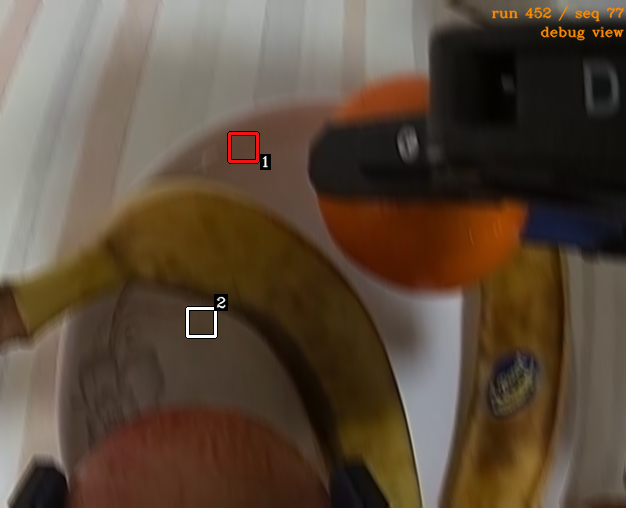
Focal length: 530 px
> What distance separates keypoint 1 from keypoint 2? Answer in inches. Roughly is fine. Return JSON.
{"estimate_in": 2}
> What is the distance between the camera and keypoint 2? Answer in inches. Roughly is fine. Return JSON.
{"estimate_in": 6}
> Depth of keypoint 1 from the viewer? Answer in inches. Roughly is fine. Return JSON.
{"estimate_in": 6}
